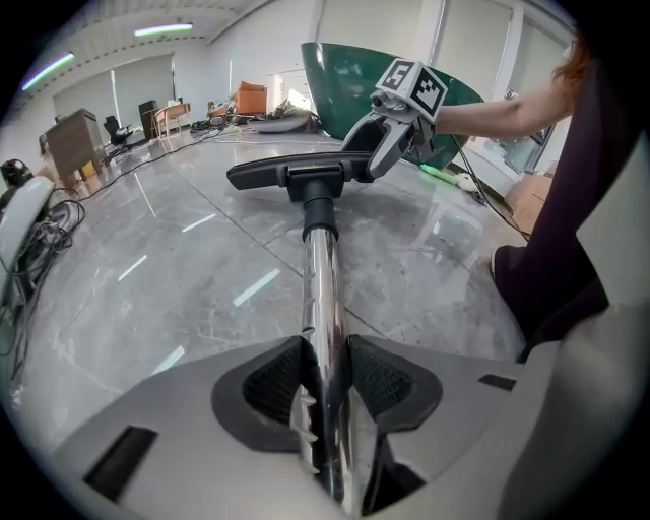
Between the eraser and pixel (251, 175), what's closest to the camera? Not in frame.
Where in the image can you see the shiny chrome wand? (323, 273)
